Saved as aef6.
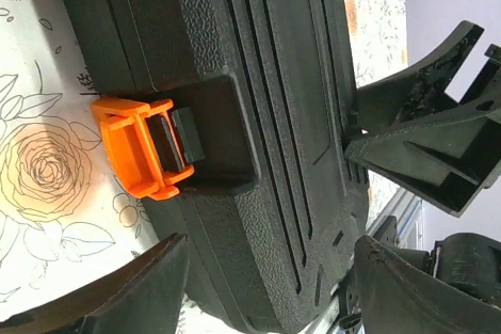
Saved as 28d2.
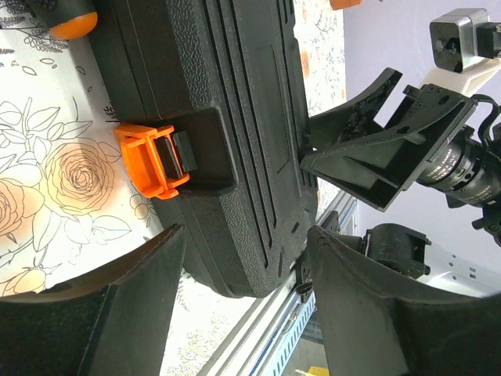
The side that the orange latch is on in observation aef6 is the left.
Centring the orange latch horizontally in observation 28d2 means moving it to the right.
